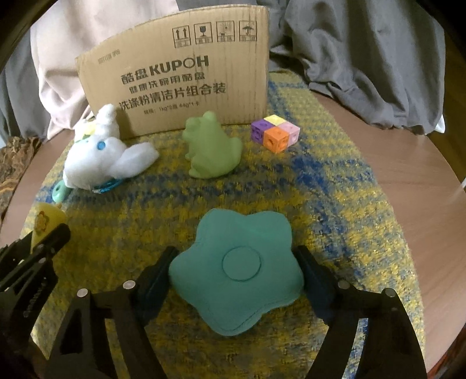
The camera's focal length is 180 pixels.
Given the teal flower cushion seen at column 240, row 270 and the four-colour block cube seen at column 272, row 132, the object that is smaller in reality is the four-colour block cube.
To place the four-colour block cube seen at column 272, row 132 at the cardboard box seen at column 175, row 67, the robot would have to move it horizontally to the left in the image.
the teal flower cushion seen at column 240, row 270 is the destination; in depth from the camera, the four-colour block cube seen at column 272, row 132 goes closer
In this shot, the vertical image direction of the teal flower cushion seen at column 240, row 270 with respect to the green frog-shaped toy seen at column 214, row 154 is down.
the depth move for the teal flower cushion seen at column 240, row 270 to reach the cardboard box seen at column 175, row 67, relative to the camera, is farther
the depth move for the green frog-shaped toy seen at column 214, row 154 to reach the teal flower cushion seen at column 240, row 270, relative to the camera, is closer
